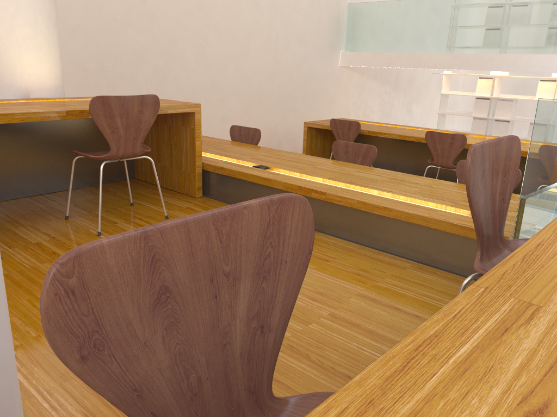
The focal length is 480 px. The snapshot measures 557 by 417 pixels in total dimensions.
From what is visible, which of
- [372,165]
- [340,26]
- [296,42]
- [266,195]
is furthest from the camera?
[340,26]

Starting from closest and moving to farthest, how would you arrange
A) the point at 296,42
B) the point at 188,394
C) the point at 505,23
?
the point at 188,394 → the point at 505,23 → the point at 296,42

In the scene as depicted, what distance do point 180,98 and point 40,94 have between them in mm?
2959

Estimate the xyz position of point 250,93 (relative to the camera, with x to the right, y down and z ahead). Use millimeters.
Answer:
(-393, -1614, 6768)

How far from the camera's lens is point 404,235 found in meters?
2.26

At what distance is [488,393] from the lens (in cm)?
41

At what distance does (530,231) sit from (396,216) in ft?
1.91

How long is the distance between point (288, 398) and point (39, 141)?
9.45ft

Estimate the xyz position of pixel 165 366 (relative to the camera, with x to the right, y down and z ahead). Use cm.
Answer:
(-13, 18, 54)

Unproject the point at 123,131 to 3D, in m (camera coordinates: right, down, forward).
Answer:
(-0.78, -0.39, 2.43)

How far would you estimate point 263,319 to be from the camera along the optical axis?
66 centimetres

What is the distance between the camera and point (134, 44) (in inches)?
209

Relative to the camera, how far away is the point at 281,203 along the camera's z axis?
66cm

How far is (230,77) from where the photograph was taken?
6.44 meters

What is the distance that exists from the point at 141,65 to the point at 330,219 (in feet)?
12.5

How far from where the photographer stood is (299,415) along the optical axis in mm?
692

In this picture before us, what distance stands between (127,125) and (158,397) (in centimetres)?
209

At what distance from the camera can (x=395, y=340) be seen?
159 cm

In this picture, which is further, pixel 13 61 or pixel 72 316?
pixel 13 61

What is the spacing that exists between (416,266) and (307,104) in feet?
19.3

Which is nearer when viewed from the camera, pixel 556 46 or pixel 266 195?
pixel 266 195

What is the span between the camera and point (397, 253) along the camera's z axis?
7.57 ft

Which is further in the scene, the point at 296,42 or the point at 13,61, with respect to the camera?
the point at 296,42
